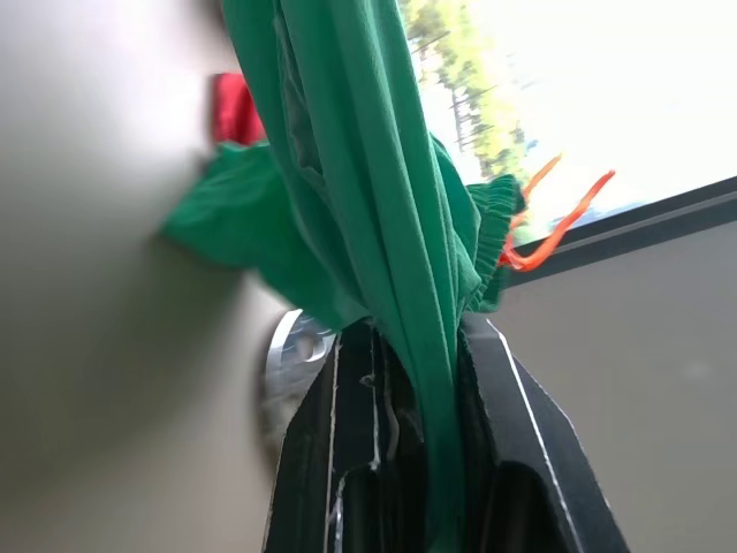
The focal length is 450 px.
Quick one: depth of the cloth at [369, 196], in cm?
7.3

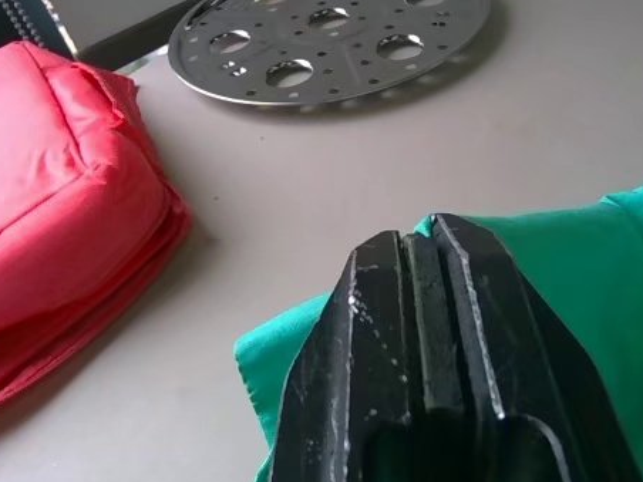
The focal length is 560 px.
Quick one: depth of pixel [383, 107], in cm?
28.6

